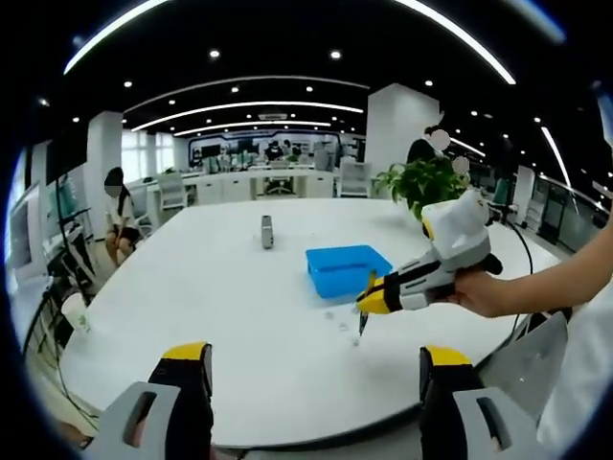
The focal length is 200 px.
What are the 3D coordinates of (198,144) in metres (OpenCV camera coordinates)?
(-3.752, -3.312, 4.932)

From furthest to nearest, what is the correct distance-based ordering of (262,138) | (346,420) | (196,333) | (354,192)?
1. (262,138)
2. (354,192)
3. (196,333)
4. (346,420)

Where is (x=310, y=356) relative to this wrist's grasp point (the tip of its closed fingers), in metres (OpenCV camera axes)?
(-0.014, 0.099, 0.155)

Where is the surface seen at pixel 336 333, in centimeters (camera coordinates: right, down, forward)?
(3.1, 13.9, 31.4)

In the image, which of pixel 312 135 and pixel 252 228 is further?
pixel 312 135

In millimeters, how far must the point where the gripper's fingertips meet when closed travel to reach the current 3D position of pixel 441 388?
75

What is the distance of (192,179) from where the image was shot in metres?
2.386

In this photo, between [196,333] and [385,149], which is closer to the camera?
[196,333]

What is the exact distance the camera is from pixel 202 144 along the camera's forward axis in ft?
16.240

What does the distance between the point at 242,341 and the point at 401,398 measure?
0.252 metres

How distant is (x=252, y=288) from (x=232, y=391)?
23.2 centimetres

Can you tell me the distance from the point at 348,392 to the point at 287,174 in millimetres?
3014

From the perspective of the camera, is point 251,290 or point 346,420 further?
point 251,290

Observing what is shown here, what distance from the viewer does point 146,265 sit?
44.0 cm

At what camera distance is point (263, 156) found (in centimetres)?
509.0

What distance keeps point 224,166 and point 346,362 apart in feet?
19.343

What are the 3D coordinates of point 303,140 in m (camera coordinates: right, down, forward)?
(-0.421, -3.131, 5.209)

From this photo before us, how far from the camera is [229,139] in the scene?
502.1 centimetres

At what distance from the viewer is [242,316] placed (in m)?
0.333

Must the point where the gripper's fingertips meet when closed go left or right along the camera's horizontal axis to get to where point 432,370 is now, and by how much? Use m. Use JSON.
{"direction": "right", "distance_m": 0.050}

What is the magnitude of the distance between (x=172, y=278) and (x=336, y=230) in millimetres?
557

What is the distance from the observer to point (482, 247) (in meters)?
0.157

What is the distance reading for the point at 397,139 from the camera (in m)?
2.756

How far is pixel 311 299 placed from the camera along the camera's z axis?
1.280ft

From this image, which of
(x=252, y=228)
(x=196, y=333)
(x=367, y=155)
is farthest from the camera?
(x=367, y=155)

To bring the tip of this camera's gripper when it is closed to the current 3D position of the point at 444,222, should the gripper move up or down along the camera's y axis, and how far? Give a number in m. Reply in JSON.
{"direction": "up", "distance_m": 0.085}

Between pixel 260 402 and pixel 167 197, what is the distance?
3.115 metres
